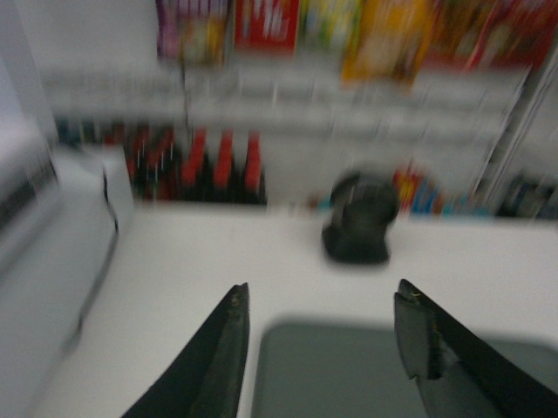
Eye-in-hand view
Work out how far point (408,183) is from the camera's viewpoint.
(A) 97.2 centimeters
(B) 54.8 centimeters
(A) 97.2 centimeters
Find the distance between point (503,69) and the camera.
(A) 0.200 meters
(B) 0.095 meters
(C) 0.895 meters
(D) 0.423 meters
(C) 0.895 meters
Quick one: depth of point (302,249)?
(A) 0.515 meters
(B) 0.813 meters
(A) 0.515 meters
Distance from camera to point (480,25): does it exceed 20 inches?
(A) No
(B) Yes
(B) Yes
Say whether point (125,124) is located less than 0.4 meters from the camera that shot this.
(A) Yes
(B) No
(B) No
